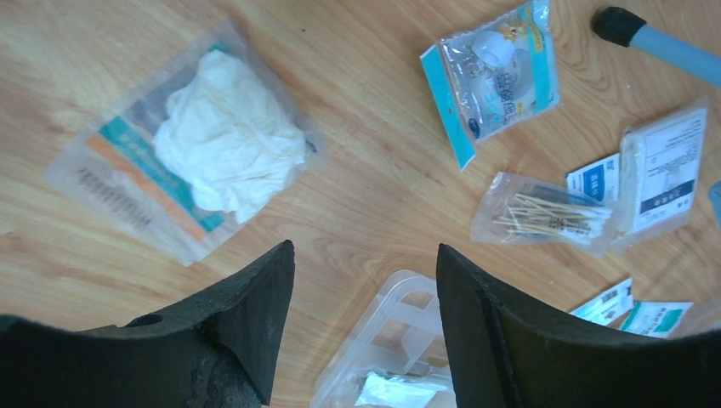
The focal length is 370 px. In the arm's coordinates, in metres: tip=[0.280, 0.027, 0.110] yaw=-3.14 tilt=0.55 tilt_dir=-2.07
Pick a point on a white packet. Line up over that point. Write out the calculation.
White packet: pixel (531, 212)
Going straight down, the gripper lands at: (319, 172)
Offset right in the image ≈ 0.170 m
Offset up in the image ≈ -0.045 m
Image right, in the arm's axes = (cos(yaw), sin(yaw)) = (cos(-3.14), sin(-3.14)) = (-1.000, -0.002)
Image up, in the arm's axes = (-sin(yaw), cos(yaw)) = (0.002, -1.000)
Move = offset right · image right + offset up · image up = 0.170 · (-1.000, -0.002) + (-0.045) · (0.002, -1.000) = (-0.170, 0.045) m
Target = tip + move = (0.280, 0.027) + (-0.170, 0.045) = (0.110, 0.072) m
Distance to move = √((-0.170)² + 0.045²) = 0.176 m
Lined up before moving (within 0.02 m)? 0.176 ≥ 0.02, so no
